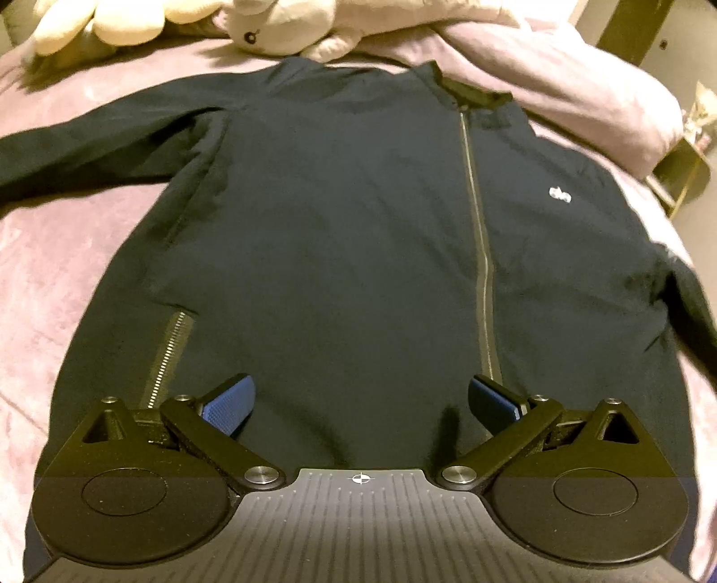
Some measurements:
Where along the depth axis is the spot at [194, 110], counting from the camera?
0.217 m
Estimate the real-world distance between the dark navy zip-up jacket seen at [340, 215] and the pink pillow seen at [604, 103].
0.614 m
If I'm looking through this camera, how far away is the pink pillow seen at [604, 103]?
0.426 m
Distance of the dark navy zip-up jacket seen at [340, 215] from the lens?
0.221 m
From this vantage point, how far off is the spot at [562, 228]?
0.284 m
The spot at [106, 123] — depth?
0.219 m
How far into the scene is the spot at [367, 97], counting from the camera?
0.329 m
